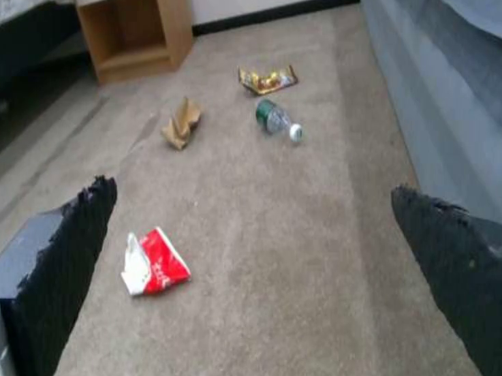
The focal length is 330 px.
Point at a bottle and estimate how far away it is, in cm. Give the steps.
Pixel: (272, 116)
Endpoints: (257, 104), (300, 141)
Apparent size = √((300 − 257)² + (141 − 104)²) = 57 px
Physical size ≈ 15.3 cm
Depth = focal length × physical size / apparent size = 330 × 15.3 / 57 = 88.6 cm
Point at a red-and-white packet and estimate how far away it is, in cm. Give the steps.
Pixel: (154, 266)
Endpoints: (122, 272), (175, 249)
Apparent size = √((175 − 122)² + (272 − 249)²) = 58 px
Physical size ≈ 11.2 cm
Depth = focal length × physical size / apparent size = 330 × 11.2 / 58 = 63.7 cm
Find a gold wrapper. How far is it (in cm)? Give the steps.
Pixel: (284, 77)
Endpoints: (240, 82), (297, 78)
Apparent size = √((297 − 240)² + (82 − 78)²) = 57 px
Physical size ≈ 19.7 cm
Depth = focal length × physical size / apparent size = 330 × 19.7 / 57 = 114.1 cm
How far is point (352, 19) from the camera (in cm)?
141.7
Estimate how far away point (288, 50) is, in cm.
134.3
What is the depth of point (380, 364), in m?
0.448
